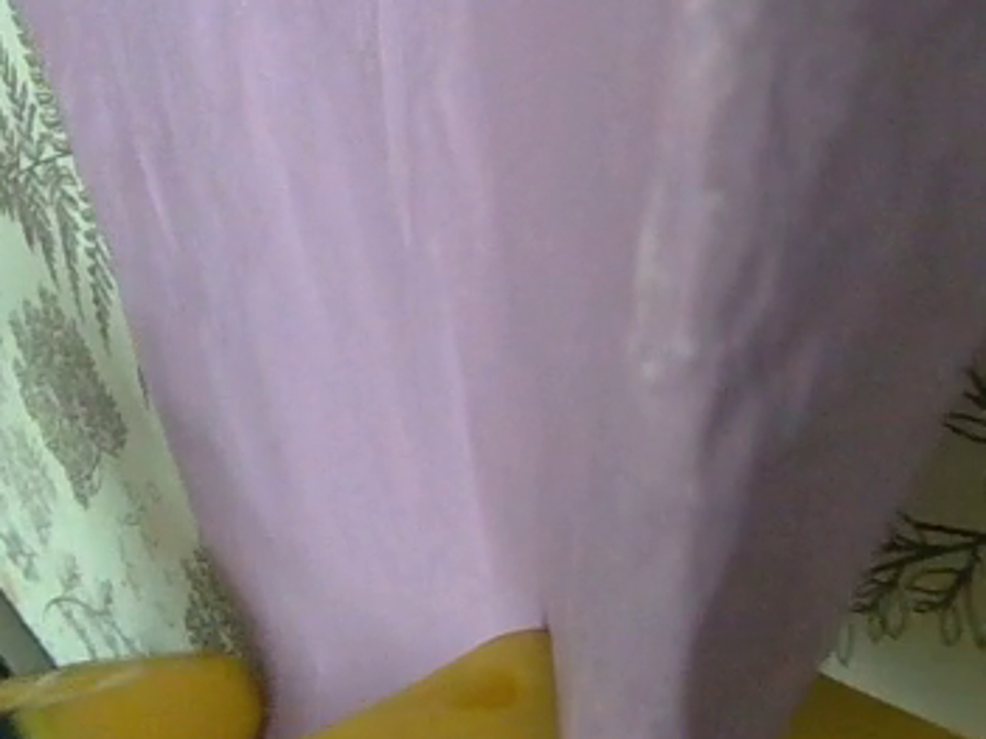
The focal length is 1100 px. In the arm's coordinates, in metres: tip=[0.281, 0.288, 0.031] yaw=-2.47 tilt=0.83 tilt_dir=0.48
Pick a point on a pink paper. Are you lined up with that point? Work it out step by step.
Pink paper: pixel (585, 15)
Where the gripper would land if it went straight down: (750, 605)
Offset right in the picture ≈ -0.007 m
Offset up in the picture ≈ 0.055 m
Picture right, in the arm's axes = (cos(yaw), sin(yaw)) = (cos(-2.47), sin(-2.47)) = (-0.783, -0.622)
Picture up, in the arm's axes = (-sin(yaw), cos(yaw)) = (0.622, -0.783)
Move = offset right × picture right + offset up × picture up = -0.007 × (-0.783, -0.622) + 0.055 × (0.622, -0.783) = (0.040, -0.039) m
New position = tip + move = (0.281, 0.288) + (0.040, -0.039) = (0.321, 0.249) m
Length of the move = √(0.040² + (-0.039)²) = 0.056 m
Lined up (within 0.02 m)? 0.056 ≥ 0.02, so no
